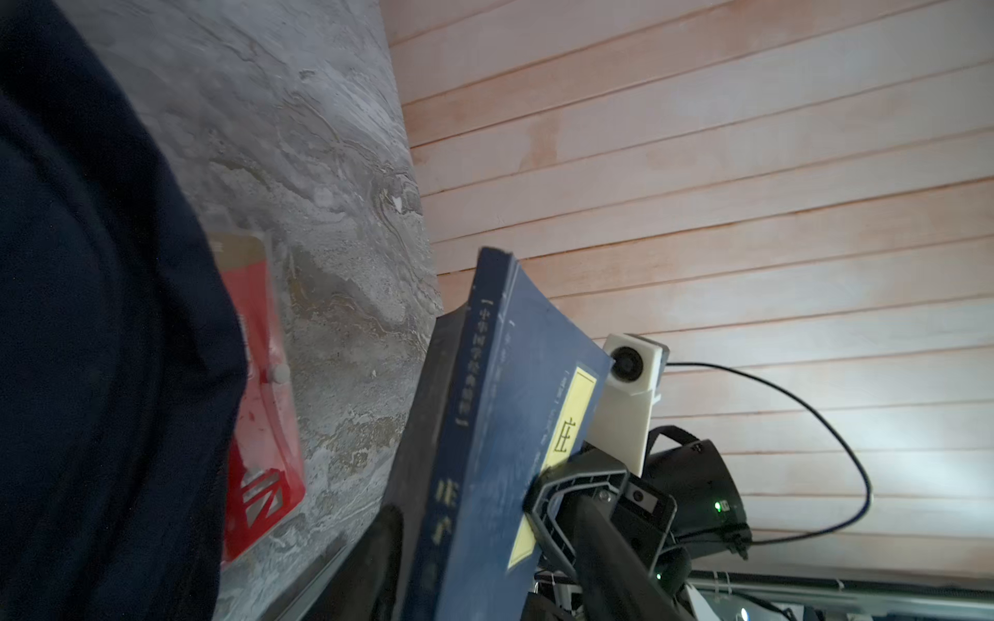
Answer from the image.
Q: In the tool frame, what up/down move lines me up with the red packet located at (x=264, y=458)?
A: Down 0.076m
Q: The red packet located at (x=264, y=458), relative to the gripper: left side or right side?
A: left
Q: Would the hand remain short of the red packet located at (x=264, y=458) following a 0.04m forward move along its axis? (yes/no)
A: Yes
